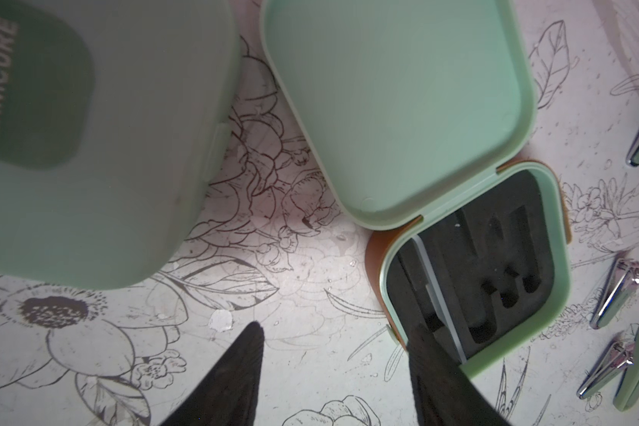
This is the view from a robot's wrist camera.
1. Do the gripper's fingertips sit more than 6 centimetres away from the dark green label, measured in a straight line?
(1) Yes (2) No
(1) Yes
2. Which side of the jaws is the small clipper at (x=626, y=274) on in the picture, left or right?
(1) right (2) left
(1) right
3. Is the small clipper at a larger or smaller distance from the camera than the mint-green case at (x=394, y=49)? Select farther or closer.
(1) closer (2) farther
(2) farther
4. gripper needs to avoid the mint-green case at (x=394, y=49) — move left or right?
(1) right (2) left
(2) left
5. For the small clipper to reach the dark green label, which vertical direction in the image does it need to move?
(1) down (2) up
(2) up
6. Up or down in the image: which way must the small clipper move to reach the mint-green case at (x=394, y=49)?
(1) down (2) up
(2) up
